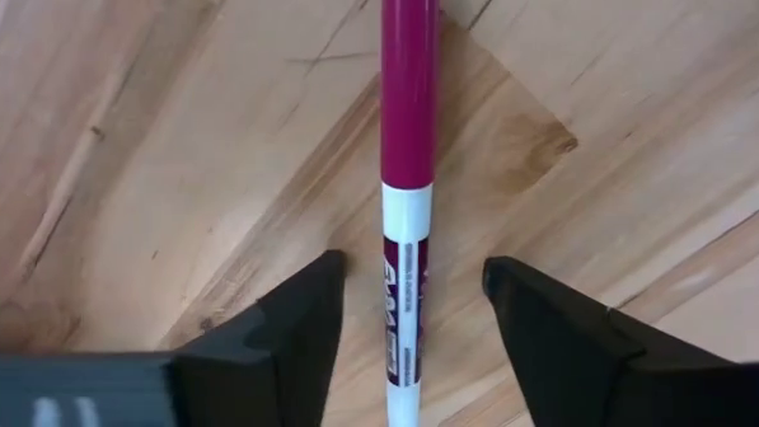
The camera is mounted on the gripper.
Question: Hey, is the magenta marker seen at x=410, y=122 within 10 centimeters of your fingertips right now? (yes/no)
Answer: yes

